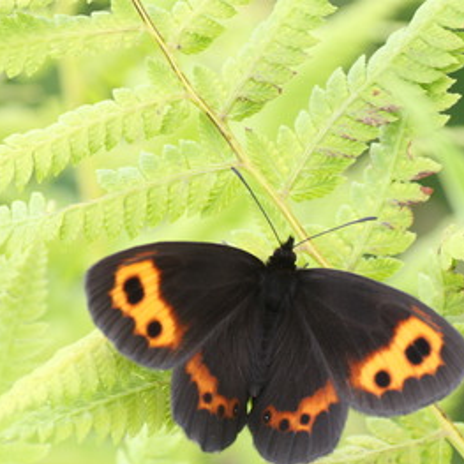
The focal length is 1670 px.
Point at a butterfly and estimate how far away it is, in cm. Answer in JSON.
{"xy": [272, 344], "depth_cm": 21.6}
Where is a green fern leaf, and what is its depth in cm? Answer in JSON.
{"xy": [103, 212], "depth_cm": 19.9}
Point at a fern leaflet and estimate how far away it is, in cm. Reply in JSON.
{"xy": [71, 138], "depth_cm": 20.0}
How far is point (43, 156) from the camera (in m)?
0.20
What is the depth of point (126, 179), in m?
0.20
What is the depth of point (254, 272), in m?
0.22
